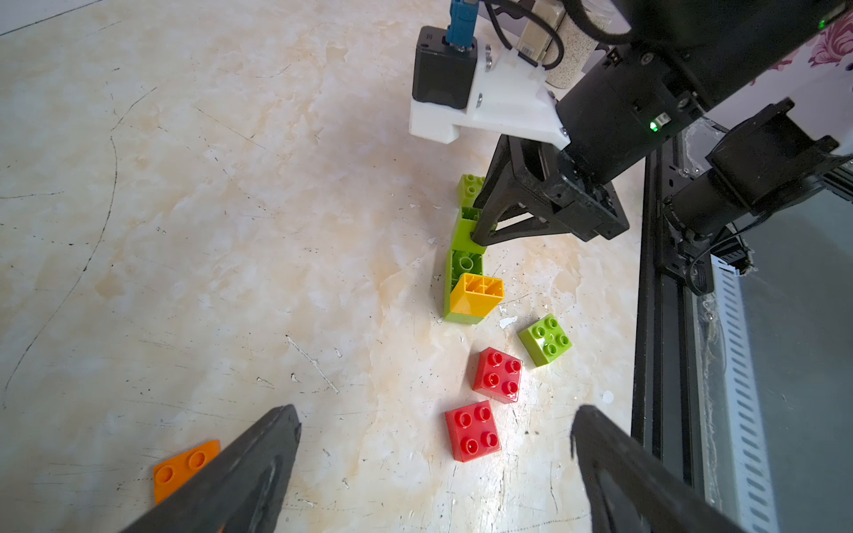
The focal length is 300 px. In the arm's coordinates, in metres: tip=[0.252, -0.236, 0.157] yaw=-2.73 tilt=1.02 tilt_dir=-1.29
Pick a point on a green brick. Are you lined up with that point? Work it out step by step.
Green brick: pixel (544, 340)
Where the gripper would land if lowered vertically: (389, 434)
Gap right in the image: about 0.130 m
Gap up in the image: about 0.069 m
Image right, in the arm's axes = (cos(yaw), sin(yaw)) = (cos(-2.73), sin(-2.73)) = (-0.916, -0.400)
Image up, in the arm's axes = (-sin(yaw), cos(yaw)) = (0.400, -0.916)
Move = gap right * image right + gap up * image up = 0.130 * (-0.916, -0.400) + 0.069 * (0.400, -0.916) = (-0.091, -0.115) m
Goal = tip + move = (0.252, -0.236) + (-0.091, -0.115) = (0.161, -0.351) m
Length of the move = sqrt((-0.091)^2 + (-0.115)^2) = 0.147 m
Lined up (within 0.02 m)? 0.147 >= 0.02, so no
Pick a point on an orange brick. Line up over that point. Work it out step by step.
Orange brick: pixel (185, 466)
Where the gripper would land if lowered vertically: (389, 434)
Gap right in the image: about -0.123 m
Gap up in the image: about -0.016 m
Image right, in the arm's axes = (cos(yaw), sin(yaw)) = (cos(-2.73), sin(-2.73)) = (-0.916, -0.400)
Image up, in the arm's axes = (-sin(yaw), cos(yaw)) = (0.400, -0.916)
Move = gap right * image right + gap up * image up = -0.123 * (-0.916, -0.400) + (-0.016) * (0.400, -0.916) = (0.106, 0.064) m
Goal = tip + move = (0.252, -0.236) + (0.106, 0.064) = (0.358, -0.172) m
Length of the move = sqrt(0.106^2 + 0.064^2) = 0.124 m
Already lined up (within 0.02 m)? 0.124 >= 0.02, so no
